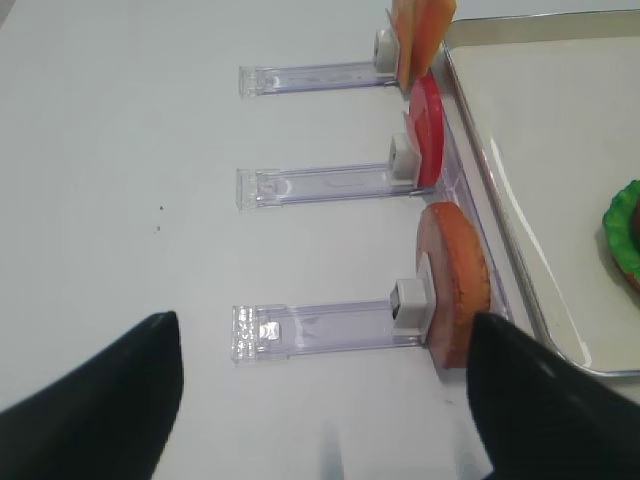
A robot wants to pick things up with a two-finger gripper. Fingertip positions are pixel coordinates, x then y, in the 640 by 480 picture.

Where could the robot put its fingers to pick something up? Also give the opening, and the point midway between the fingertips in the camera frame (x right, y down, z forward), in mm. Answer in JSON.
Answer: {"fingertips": [[392, 273], [513, 274]], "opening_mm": 67, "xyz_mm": [74, 32, 277]}

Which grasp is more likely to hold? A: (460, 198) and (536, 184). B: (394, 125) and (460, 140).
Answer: B

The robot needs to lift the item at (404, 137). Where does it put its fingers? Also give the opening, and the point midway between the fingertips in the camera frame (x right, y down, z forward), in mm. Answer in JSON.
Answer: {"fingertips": [[386, 132], [462, 120]], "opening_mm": 58, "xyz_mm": [77, -68, 366]}

